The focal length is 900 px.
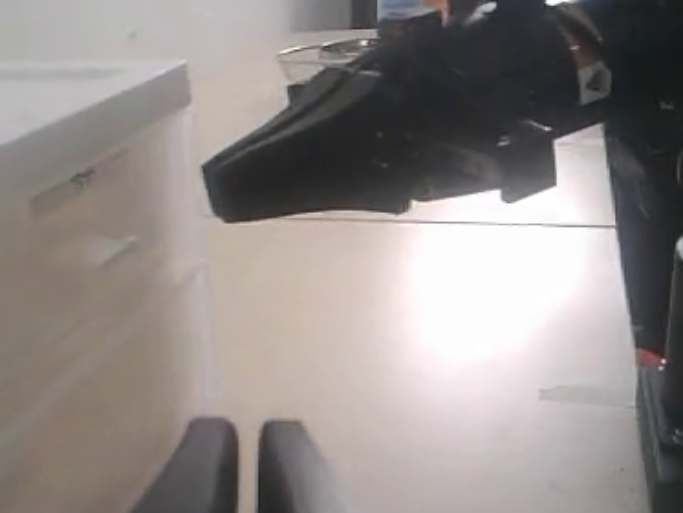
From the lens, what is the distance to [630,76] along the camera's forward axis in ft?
1.335

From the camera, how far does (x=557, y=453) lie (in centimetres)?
50.0

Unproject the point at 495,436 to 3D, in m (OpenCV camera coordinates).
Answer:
(0.086, 0.102, 0.519)

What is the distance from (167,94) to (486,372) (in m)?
0.293

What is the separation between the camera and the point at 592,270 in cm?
70.6

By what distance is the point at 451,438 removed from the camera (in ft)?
1.707

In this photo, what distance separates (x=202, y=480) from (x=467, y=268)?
64.7 cm

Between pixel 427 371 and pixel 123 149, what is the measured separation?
28.9cm

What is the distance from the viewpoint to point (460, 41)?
376mm

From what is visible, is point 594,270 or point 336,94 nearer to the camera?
point 336,94

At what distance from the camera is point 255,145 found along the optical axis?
0.355 meters

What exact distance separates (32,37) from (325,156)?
0.753m

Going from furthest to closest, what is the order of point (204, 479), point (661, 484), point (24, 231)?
1. point (661, 484)
2. point (24, 231)
3. point (204, 479)

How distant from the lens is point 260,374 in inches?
23.69

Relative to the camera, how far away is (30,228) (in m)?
0.321

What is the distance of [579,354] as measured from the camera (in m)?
0.594

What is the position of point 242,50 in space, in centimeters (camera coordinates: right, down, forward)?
(-17.8, -37.0, 161.7)

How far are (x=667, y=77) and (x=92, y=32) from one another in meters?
0.865

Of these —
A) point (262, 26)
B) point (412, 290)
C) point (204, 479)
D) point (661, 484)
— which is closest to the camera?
point (204, 479)

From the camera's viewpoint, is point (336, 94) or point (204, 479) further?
point (336, 94)

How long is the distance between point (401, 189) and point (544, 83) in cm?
7.6

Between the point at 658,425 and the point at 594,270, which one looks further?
the point at 594,270

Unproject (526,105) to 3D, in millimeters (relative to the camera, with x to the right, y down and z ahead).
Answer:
(77, -63, 389)
